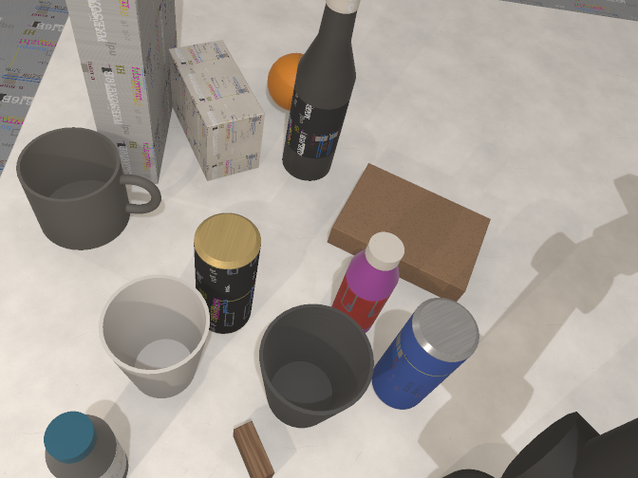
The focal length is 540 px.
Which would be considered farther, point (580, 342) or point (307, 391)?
point (580, 342)

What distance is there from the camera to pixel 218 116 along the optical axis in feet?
1.831

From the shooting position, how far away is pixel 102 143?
0.535 metres

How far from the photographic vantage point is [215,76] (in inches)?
23.20

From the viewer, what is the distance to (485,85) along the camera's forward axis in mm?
799

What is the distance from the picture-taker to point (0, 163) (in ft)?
4.776

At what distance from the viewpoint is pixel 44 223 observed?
518mm

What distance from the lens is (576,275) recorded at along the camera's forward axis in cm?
63.6

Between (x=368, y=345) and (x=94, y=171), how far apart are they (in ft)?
1.149

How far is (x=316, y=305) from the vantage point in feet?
1.487

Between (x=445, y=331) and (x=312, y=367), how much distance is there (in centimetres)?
15.4

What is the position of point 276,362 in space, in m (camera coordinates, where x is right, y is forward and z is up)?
(-0.038, 0.494, -0.113)

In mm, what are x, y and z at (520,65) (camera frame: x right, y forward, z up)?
(307, 839, 264)

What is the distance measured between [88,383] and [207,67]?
347 millimetres

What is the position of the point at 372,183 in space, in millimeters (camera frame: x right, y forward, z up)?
(61, 619, 63)

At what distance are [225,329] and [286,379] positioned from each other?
0.074 meters

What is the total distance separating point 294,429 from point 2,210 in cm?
37.3

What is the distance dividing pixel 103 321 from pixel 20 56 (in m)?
1.621

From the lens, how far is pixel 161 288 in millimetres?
446
